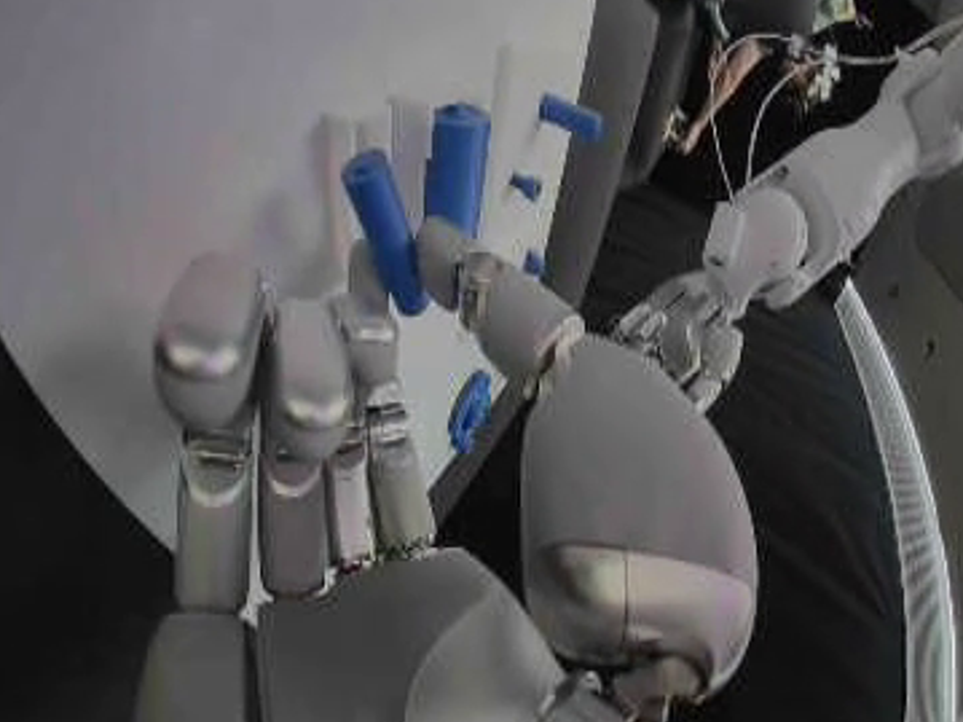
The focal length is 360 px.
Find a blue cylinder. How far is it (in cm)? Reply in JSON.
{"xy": [460, 143], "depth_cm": 13.4}
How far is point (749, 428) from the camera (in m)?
1.089
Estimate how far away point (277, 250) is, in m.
0.121
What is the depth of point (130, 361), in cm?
8.7
